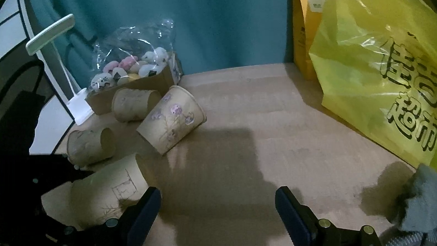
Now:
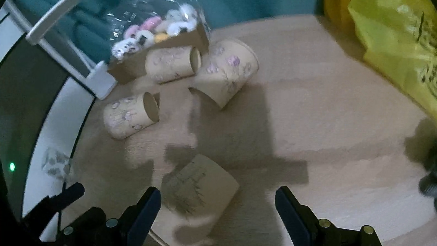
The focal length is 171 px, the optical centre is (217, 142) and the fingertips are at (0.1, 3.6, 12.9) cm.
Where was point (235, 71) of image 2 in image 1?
[175, 120]
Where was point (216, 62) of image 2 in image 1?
[161, 109]
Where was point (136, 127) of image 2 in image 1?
[92, 159]
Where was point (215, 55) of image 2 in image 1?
[161, 102]
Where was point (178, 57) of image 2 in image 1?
[139, 99]
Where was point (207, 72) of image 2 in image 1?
[150, 118]
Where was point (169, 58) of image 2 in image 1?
[132, 99]
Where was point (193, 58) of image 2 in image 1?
[150, 102]
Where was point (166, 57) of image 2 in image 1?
[129, 98]
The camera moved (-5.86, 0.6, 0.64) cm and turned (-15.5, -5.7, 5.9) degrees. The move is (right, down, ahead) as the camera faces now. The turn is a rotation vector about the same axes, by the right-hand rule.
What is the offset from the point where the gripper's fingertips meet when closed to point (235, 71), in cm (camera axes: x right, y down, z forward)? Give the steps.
In image 1: (175, 120)
Lens distortion: small
Corrected for the turn = (175, 120) rotated by (15.5, 5.7, -5.9) degrees = (186, 75)
Disparity in x = 186 − 235 = -49 px
Pixels from centre = 186 − 217 = -31 px
Depth = (focal length × move right − pixels from centre × move ahead) ÷ disparity = (171 × (-5.86) − (-31) × 0.64) ÷ (-49) = (-1002.06 − (-19.84)) ÷ (-49) = -982.22 ÷ (-49) = 20.0 cm
Right of the camera ≈ 2.2 cm
Down from the camera ≈ -8.8 cm
From the fingertips = (right, down, depth) − fingertips = (2.2, -8.8, 20.0) − (0.1, 3.6, 12.9) = (2.1, -12.4, 7.1) cm
Would closing now pinch that exact spot? no
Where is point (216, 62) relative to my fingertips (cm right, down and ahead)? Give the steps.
In image 1: (161, 109)
Lens distortion: too large to triangulate
Estimated depth ≈ 19.3 cm
Right of the camera ≈ -0.1 cm
Down from the camera ≈ -9.8 cm
From the fingertips = (right, down, depth) − fingertips = (-0.1, -9.8, 19.3) − (0.1, 3.6, 12.9) = (-0.2, -13.4, 6.4) cm
Would closing now pinch that exact spot? no
